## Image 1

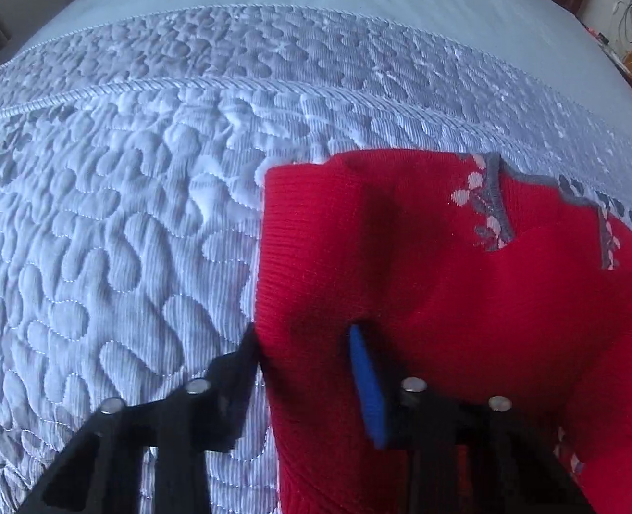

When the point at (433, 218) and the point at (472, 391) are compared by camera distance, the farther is the point at (433, 218).
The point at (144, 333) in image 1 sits 113mm from the camera.
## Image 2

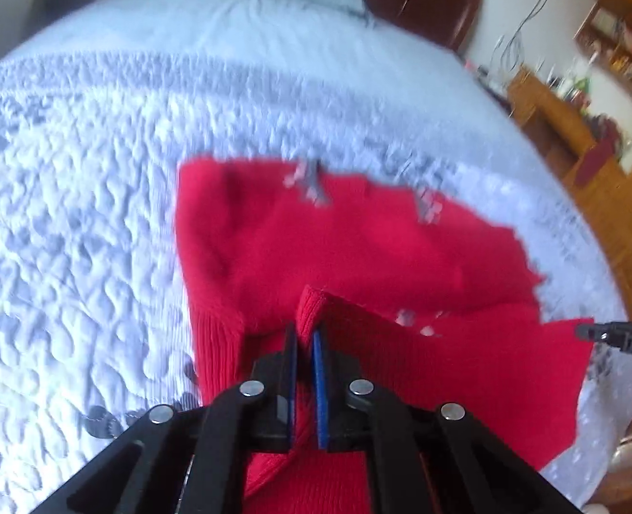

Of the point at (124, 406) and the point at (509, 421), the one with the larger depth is the point at (509, 421).
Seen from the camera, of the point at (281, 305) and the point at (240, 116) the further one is the point at (240, 116).
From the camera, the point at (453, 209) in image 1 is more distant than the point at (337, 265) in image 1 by 44mm.
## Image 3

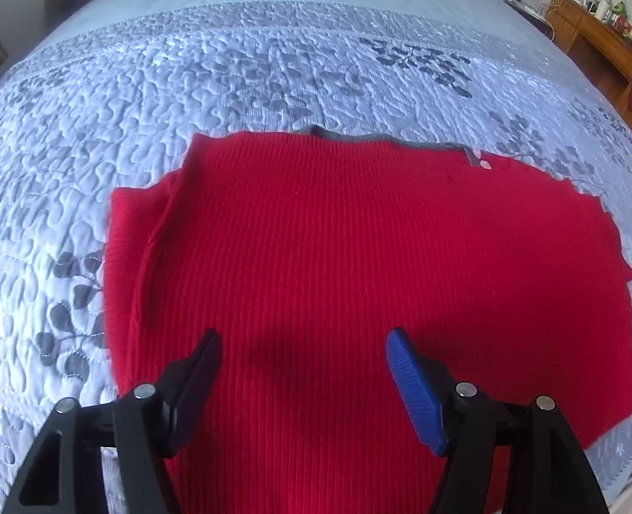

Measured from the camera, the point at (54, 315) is 134mm away.
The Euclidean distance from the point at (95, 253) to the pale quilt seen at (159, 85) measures 213mm.
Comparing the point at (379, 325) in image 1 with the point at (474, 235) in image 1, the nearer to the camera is the point at (379, 325) in image 1.
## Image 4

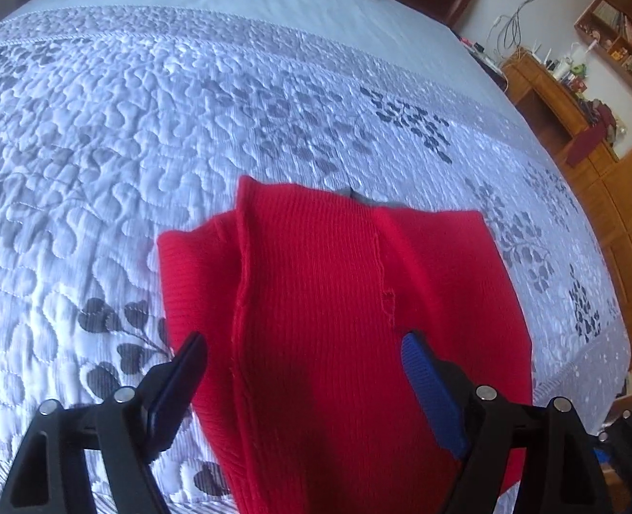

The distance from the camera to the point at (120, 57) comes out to 233mm.
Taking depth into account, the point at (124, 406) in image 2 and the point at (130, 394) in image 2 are 9mm apart.
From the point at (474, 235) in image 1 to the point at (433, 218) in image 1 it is 29mm.
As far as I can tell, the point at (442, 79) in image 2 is 825mm from the camera.
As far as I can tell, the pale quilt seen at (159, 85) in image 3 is 255mm from the camera.
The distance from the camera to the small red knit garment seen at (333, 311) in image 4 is 179mm.
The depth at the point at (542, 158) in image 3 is 270mm.
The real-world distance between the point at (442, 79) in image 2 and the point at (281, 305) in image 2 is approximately 1018mm.
